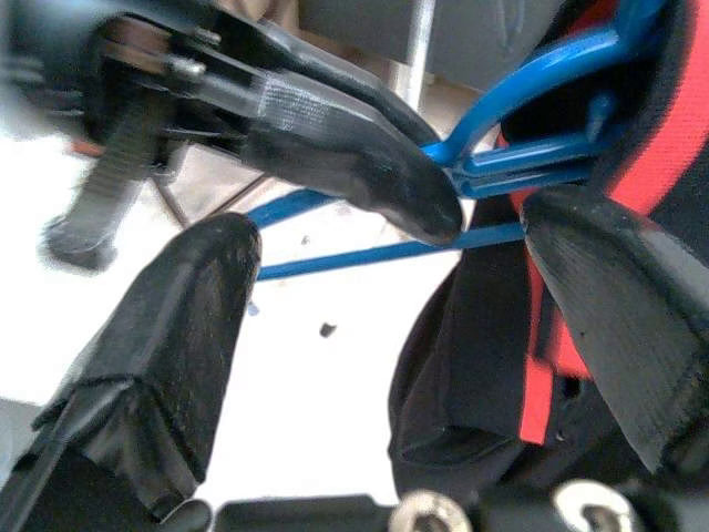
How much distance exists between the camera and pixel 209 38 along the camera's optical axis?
101 mm

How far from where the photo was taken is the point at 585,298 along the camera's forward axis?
0.08 m

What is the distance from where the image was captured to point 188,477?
2.61 inches

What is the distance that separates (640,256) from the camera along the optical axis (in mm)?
66

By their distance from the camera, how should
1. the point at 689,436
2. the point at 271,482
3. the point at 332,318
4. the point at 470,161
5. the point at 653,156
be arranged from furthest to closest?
1. the point at 332,318
2. the point at 271,482
3. the point at 470,161
4. the point at 653,156
5. the point at 689,436

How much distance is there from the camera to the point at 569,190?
0.09 m

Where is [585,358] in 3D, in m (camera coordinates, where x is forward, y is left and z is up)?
(0.085, -0.045, -0.019)

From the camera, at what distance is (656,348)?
65 millimetres

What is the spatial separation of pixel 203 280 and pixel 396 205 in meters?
0.06

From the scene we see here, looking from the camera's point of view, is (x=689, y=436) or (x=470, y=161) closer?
(x=689, y=436)

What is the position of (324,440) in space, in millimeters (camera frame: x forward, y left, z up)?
(819, 54, -330)

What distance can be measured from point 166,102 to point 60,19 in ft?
0.08

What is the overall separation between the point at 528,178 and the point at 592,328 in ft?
0.19

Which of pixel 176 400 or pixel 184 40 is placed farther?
pixel 184 40

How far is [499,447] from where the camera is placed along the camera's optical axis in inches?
7.69

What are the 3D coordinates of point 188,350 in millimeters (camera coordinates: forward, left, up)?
(64, 24, -13)

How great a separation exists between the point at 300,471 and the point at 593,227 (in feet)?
2.69

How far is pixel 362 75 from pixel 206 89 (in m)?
0.05

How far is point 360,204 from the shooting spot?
12.2 centimetres

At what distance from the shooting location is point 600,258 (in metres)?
0.07

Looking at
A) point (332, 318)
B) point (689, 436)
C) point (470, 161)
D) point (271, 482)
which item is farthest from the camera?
point (332, 318)

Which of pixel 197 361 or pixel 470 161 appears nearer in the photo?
pixel 197 361
